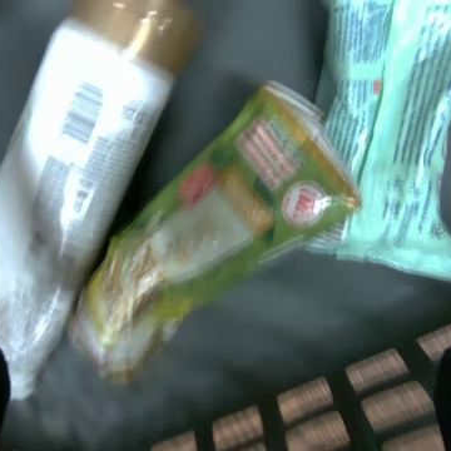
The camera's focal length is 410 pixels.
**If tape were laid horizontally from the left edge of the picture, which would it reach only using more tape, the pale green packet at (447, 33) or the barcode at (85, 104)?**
The pale green packet.

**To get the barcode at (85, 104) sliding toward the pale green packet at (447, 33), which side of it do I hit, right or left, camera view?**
Left.

